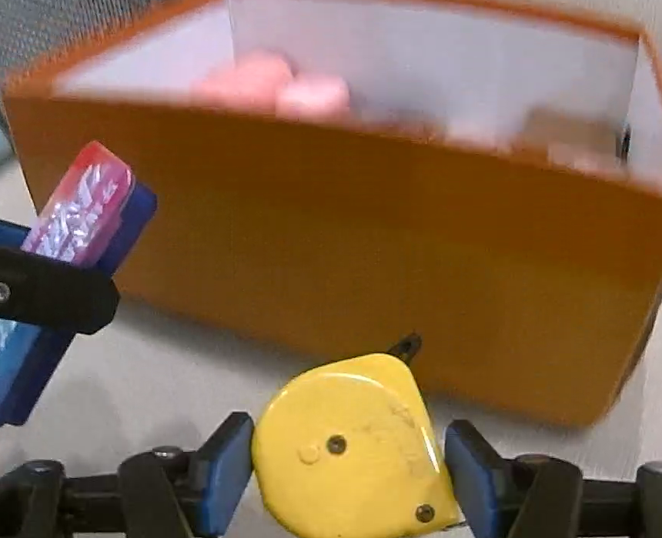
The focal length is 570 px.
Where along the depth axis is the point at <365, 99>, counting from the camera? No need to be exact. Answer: 0.41 metres
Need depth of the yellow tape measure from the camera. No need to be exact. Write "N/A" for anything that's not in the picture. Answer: 0.12 metres
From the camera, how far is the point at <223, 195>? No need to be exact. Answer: 0.22 metres
